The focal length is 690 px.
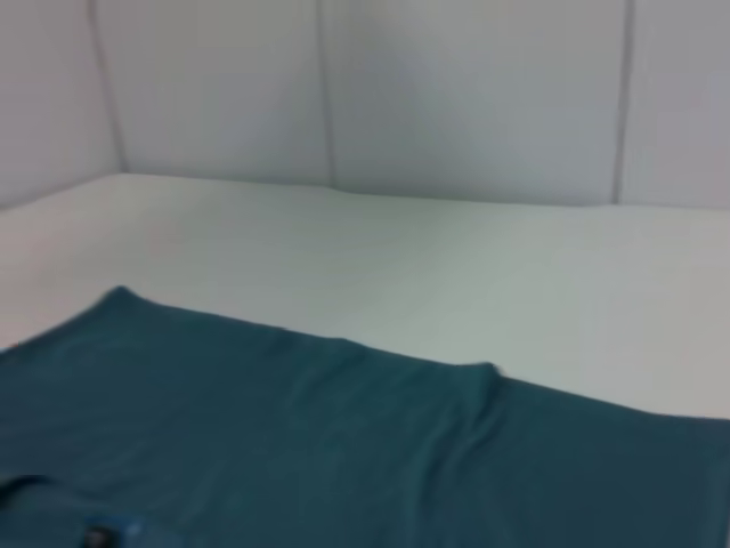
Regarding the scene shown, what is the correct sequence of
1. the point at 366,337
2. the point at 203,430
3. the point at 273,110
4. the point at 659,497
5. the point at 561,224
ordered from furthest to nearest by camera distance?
the point at 273,110 → the point at 561,224 → the point at 366,337 → the point at 203,430 → the point at 659,497

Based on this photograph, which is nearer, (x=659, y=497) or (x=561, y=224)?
(x=659, y=497)

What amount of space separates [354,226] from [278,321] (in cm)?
27.1

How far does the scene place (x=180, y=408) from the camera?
476mm

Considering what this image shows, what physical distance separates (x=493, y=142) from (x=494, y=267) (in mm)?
254

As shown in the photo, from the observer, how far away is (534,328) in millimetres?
570

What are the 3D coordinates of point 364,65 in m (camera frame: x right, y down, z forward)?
(-0.010, -0.276, 0.907)

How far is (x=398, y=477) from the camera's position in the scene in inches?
15.67

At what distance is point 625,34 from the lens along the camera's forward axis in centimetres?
79.2

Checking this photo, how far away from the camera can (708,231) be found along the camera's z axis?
2.564 feet

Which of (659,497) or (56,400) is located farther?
(56,400)

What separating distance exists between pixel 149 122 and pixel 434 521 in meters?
0.865

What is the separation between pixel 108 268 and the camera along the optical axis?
740mm

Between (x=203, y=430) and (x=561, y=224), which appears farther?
(x=561, y=224)

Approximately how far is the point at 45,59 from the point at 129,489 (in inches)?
30.17

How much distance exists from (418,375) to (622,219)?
44.5 cm

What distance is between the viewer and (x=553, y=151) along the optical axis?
34.30 inches

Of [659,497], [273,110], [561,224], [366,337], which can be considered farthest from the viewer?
[273,110]

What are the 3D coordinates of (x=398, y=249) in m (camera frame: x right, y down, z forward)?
(0.029, -0.030, 0.760)

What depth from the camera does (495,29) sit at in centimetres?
83.4

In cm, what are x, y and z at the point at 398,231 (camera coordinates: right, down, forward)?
(3.2, -5.5, 82.0)

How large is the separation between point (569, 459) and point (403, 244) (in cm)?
40.3

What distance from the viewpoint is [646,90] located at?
0.810 m
